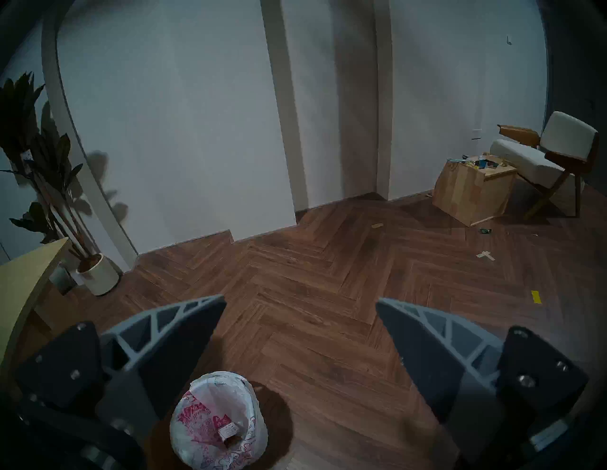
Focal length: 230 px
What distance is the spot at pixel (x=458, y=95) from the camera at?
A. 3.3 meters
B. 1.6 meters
B
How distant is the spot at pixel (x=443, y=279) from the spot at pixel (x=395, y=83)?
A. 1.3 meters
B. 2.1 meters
A
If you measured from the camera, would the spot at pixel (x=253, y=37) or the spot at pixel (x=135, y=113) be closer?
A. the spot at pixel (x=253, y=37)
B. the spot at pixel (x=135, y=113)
A
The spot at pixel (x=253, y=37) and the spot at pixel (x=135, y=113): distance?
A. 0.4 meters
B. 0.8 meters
B
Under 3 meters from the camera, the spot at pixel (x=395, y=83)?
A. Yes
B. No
A
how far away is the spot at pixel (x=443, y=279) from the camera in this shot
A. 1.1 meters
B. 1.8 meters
A
